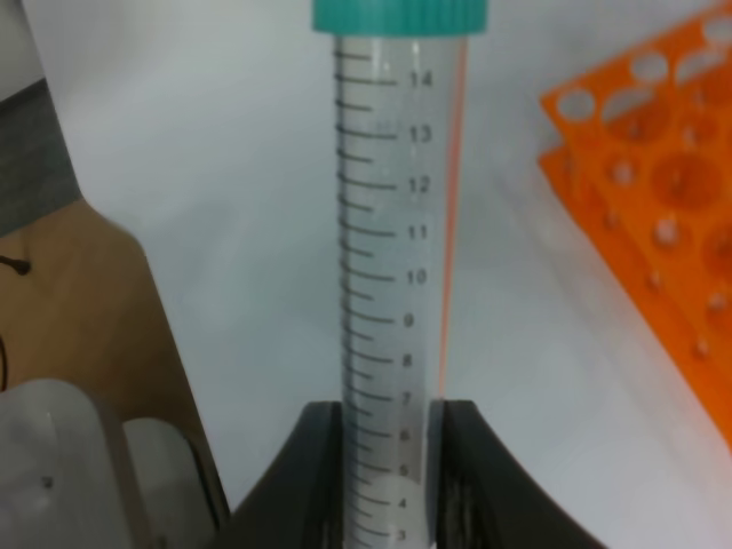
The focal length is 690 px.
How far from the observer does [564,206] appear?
32.6 cm

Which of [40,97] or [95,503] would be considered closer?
[95,503]

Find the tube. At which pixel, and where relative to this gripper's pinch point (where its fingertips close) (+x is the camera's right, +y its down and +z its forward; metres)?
(395, 263), offset (0.000, -0.033, -0.026)

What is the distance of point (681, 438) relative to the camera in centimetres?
30.8

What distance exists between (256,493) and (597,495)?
10.08 inches

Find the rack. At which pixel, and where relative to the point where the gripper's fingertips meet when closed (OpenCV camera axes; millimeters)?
(663, 195), offset (118, -65, 165)

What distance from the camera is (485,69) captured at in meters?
0.353

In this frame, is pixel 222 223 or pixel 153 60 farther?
pixel 153 60

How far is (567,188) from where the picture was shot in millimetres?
319

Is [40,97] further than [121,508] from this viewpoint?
Yes

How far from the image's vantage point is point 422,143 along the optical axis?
0.088 m

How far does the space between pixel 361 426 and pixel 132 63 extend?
360 millimetres

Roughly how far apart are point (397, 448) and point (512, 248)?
0.779ft

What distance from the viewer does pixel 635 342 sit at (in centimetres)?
31.3

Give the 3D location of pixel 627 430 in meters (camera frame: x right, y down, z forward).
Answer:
(0.119, 0.068, 0.313)

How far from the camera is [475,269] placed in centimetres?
33.0

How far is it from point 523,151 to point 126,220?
209 millimetres

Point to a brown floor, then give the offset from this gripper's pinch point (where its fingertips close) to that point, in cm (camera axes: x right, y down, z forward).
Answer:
[104,310], offset (-36.0, 1.2, 83.2)

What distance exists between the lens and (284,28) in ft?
1.277

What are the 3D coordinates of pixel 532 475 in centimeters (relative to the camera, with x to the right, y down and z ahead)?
(7.6, 8.8, 31.1)
